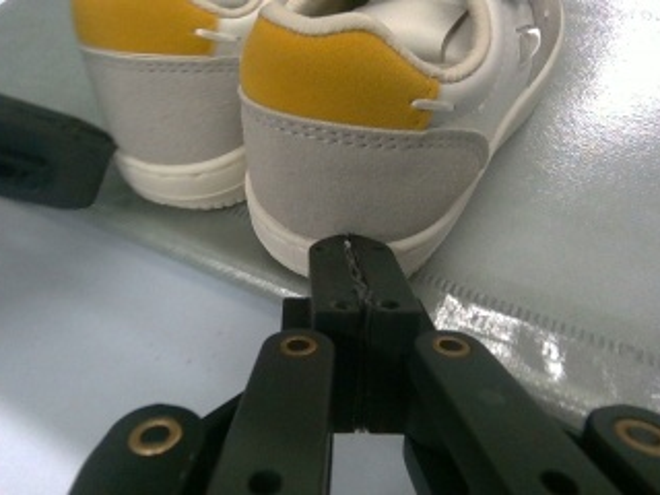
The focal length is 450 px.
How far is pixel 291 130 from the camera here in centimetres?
8.3

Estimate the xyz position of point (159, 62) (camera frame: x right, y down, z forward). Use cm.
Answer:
(-4.5, -4.9, 11.7)

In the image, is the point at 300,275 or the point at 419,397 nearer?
the point at 419,397

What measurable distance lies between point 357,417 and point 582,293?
8.4cm

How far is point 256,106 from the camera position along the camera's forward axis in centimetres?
8.4

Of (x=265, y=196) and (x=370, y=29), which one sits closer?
(x=370, y=29)

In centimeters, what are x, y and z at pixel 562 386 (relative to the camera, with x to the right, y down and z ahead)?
(5.8, 3.5, 11.4)

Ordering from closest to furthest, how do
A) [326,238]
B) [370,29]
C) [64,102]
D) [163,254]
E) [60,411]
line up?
[370,29] < [326,238] < [60,411] < [163,254] < [64,102]

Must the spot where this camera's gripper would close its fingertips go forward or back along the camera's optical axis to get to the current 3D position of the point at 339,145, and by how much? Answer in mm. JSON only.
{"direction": "back", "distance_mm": 30}

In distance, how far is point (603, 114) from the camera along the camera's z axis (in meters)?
0.164

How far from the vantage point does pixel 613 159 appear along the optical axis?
15.3 centimetres

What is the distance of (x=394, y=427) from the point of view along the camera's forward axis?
79 millimetres

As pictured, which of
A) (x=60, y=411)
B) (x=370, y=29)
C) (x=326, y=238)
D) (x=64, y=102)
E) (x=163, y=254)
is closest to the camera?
(x=370, y=29)

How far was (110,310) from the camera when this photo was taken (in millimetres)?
140

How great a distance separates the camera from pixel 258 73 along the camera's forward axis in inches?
3.17

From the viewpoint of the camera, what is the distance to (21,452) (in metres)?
0.118

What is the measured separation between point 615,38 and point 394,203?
0.157 m

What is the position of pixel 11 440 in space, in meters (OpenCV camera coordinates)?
(-0.089, 0.054, 0.120)

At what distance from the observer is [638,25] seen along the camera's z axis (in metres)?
0.188

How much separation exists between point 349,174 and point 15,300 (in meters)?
0.128

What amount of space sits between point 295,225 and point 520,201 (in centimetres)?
8.4

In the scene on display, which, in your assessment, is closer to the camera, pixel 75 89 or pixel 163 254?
pixel 163 254

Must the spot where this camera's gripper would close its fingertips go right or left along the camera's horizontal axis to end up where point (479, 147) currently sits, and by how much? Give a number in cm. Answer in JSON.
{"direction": "right", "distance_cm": 2.6}

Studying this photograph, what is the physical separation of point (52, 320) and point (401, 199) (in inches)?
4.67

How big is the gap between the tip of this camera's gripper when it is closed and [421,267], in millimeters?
35

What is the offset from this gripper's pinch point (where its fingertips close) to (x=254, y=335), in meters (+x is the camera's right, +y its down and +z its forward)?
(-0.026, 0.019, 0.019)

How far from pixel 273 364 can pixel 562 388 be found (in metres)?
0.083
